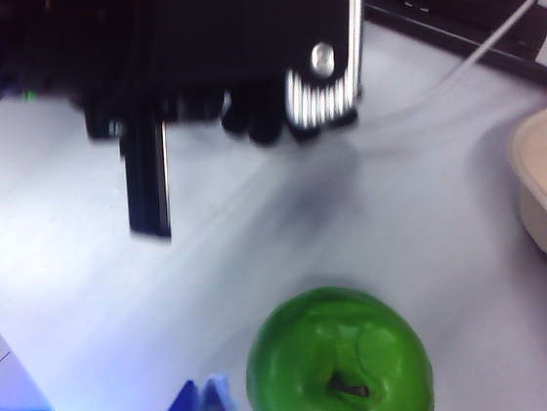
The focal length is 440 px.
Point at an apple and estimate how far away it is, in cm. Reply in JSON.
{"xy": [339, 369], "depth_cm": 18.2}
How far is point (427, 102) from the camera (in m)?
0.283
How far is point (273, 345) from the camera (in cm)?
18.9
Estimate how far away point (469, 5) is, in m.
0.261
